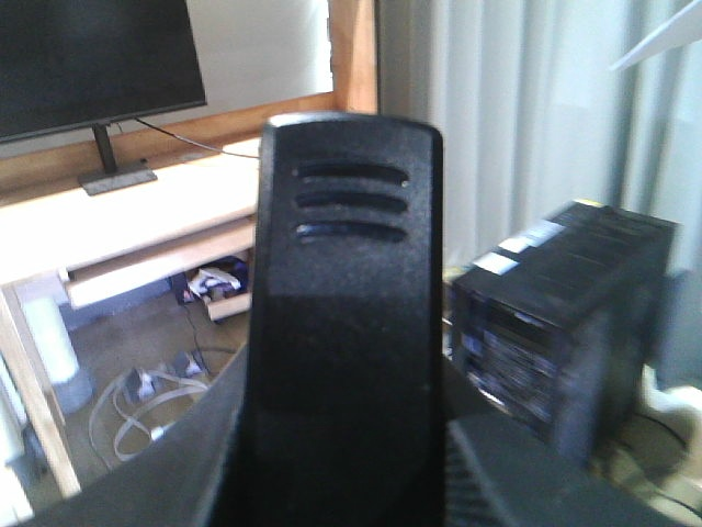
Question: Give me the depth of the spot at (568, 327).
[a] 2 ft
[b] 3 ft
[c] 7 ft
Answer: [b] 3 ft

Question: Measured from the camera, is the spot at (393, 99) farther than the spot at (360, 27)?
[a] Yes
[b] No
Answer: [a] Yes

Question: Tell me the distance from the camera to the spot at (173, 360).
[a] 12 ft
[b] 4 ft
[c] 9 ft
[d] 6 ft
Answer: [d] 6 ft

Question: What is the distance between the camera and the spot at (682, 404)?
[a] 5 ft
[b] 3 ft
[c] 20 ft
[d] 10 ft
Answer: [a] 5 ft

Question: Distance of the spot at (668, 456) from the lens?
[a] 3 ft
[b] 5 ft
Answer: [b] 5 ft

